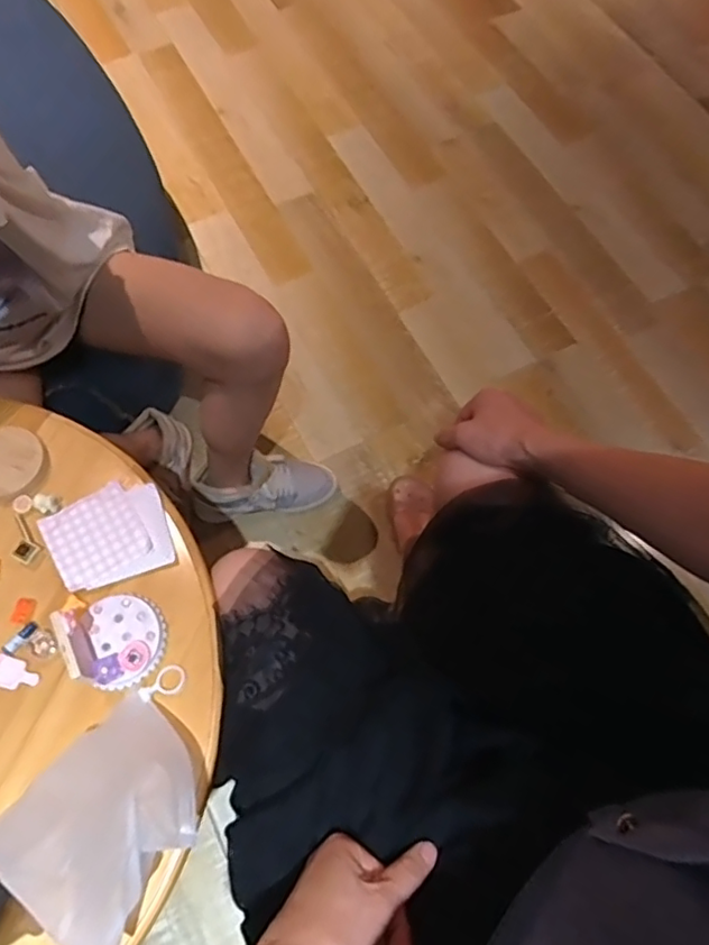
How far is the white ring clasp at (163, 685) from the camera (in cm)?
51.5
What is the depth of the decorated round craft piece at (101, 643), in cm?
50.1
